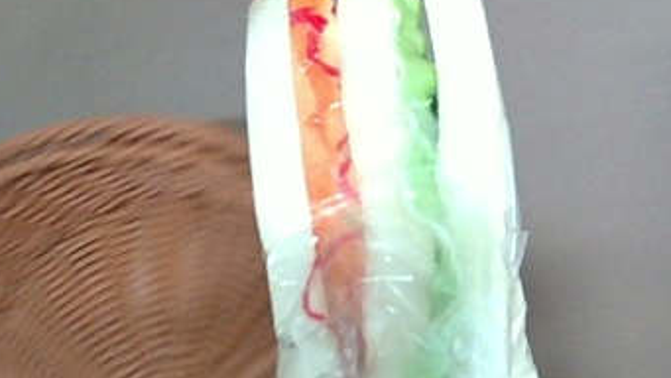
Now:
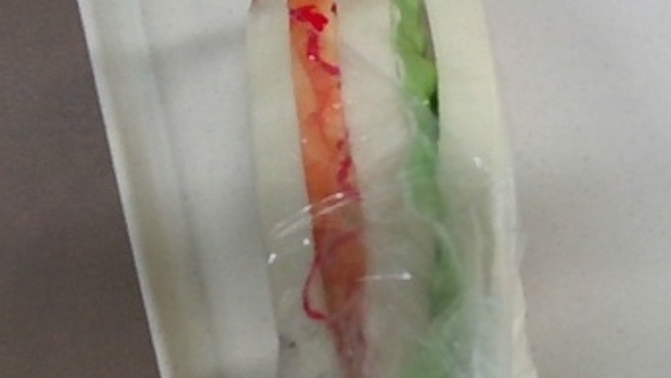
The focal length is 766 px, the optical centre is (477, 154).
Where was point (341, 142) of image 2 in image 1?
moved
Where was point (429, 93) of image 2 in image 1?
moved
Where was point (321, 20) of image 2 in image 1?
moved
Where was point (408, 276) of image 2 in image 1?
moved
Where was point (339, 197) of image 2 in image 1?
moved
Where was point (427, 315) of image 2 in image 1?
moved
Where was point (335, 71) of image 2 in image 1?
moved
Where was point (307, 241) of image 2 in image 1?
moved
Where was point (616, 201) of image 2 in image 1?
out of view
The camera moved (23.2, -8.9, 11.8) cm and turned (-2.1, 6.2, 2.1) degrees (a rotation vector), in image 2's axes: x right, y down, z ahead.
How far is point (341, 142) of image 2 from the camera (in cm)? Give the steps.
In image 1: it moved, so can't triangulate
Depth ~ 12.9 cm
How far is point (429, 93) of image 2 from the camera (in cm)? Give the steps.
In image 1: it moved, so can't triangulate
Depth ~ 13.8 cm
